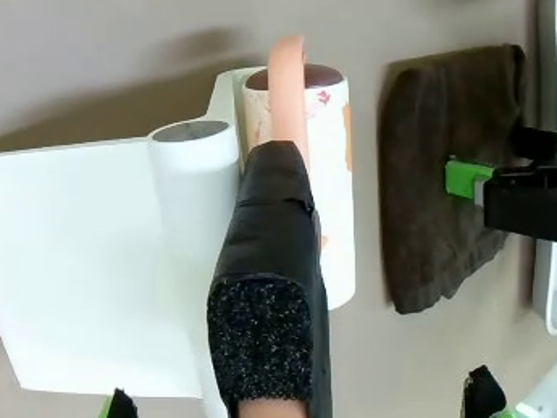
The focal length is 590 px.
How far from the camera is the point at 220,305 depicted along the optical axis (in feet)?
0.358

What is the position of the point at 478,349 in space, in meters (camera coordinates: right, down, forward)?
(0.180, 0.125, 0.495)

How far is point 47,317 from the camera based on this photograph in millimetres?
206

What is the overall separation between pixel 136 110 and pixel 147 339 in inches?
3.74

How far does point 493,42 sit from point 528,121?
9.2 centimetres

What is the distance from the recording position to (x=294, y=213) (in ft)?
0.438

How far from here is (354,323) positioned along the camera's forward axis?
36.6cm

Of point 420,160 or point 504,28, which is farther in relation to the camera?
point 504,28

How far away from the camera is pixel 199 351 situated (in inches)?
7.30

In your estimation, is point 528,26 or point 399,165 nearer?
point 399,165

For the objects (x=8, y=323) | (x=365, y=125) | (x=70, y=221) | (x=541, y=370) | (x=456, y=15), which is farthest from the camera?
(x=541, y=370)

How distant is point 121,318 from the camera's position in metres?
0.201

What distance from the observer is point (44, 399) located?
23.7 cm

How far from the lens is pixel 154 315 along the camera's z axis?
7.76 inches

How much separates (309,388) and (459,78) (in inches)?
11.64

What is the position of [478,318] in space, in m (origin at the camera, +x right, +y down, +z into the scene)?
(0.173, 0.094, 0.480)

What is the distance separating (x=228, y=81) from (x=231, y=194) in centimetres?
9.0

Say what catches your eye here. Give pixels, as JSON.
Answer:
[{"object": "lint roller", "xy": [289, 160]}]
